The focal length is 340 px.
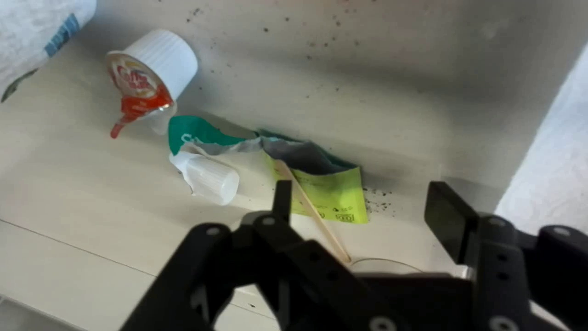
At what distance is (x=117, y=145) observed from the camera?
26.0 centimetres

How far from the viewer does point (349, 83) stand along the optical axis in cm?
14.7

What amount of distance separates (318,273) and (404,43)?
0.090 meters

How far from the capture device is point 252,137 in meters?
0.196

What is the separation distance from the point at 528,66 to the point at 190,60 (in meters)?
0.138

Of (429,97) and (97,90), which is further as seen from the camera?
(97,90)

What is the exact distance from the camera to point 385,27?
12.4cm

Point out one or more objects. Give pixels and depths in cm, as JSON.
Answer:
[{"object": "wooden stick", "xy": [316, 216], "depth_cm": 22.4}, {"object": "torn green packet", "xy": [337, 197], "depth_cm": 20.1}]

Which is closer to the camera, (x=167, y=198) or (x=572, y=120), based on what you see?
(x=572, y=120)

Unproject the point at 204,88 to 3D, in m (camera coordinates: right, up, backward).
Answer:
(-0.049, 0.041, -0.179)

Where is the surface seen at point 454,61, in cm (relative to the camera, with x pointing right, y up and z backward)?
(5.8, 3.9, -12.4)

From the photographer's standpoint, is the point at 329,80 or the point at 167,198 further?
the point at 167,198

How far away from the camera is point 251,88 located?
168 mm

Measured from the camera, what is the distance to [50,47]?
0.461 ft

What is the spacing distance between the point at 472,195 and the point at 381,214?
2.17 inches

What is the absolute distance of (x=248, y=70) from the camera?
0.524ft

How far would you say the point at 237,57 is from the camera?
0.156 metres

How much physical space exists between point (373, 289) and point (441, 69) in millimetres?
87
